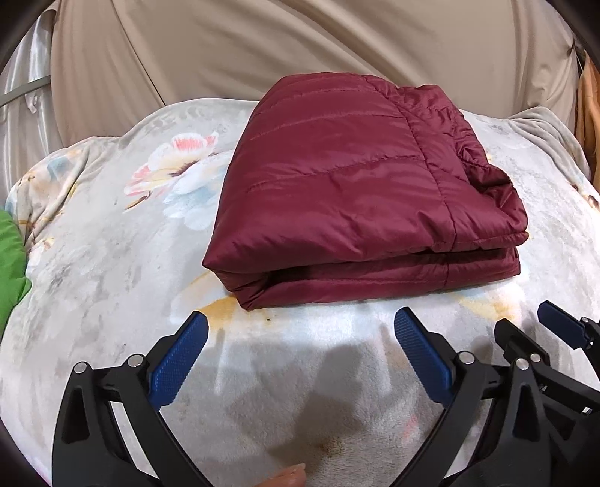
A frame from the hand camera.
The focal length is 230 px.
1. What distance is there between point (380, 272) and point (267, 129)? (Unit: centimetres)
It comes to 14.5cm.
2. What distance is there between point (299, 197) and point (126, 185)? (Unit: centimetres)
It comes to 40.7cm.
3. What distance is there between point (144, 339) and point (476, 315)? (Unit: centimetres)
It comes to 24.3cm.
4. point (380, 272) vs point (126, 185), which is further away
My answer is point (126, 185).
